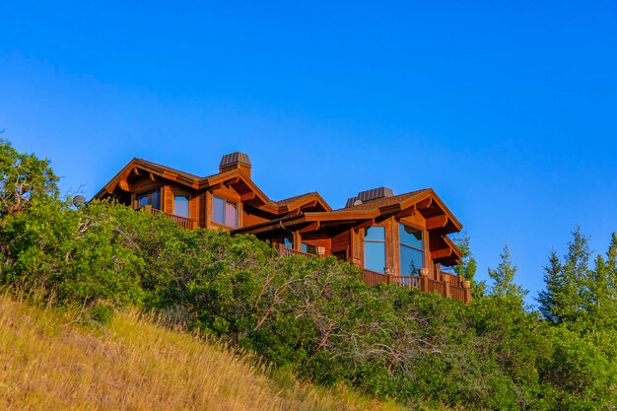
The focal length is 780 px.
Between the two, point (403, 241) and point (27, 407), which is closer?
point (27, 407)

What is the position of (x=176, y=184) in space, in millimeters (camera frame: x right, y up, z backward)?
(-5185, 816, -30766)

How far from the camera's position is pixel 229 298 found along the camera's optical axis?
16.8 meters

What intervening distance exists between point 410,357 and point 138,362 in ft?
29.9

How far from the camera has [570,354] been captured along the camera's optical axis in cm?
2597

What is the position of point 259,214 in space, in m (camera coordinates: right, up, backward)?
(-2.10, -0.38, -33.59)

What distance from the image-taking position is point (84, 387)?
34.4 feet

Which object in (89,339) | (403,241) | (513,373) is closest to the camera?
(89,339)

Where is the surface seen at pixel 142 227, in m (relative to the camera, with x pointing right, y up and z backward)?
(-4.55, -0.59, -21.41)

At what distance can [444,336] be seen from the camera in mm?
22188

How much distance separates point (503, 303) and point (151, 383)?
16.6 metres

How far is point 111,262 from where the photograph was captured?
47.1ft

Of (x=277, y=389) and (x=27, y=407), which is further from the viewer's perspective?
(x=277, y=389)

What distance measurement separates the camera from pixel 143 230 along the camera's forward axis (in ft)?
69.8

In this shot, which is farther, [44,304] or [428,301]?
[428,301]

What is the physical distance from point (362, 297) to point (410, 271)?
454 inches

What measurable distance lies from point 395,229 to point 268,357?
48.3 ft

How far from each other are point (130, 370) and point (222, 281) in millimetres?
5523

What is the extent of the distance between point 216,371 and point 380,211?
660 inches

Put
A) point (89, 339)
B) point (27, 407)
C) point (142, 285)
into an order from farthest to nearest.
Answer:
point (142, 285) → point (89, 339) → point (27, 407)

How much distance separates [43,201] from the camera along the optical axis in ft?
47.5

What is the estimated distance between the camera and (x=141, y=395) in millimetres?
11016

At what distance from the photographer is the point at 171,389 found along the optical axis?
11.7m
